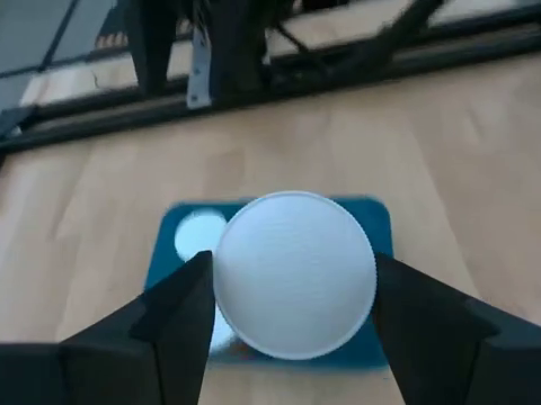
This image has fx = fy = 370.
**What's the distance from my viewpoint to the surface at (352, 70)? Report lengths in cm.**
About 43.5 cm

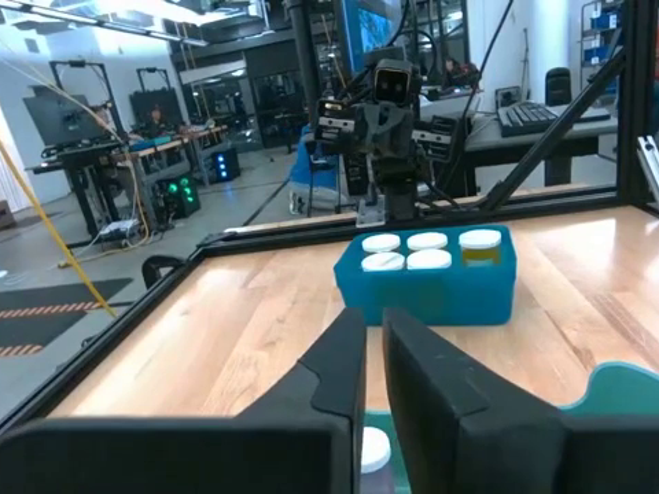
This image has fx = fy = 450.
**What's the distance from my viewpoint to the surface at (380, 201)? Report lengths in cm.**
About 86.8 cm

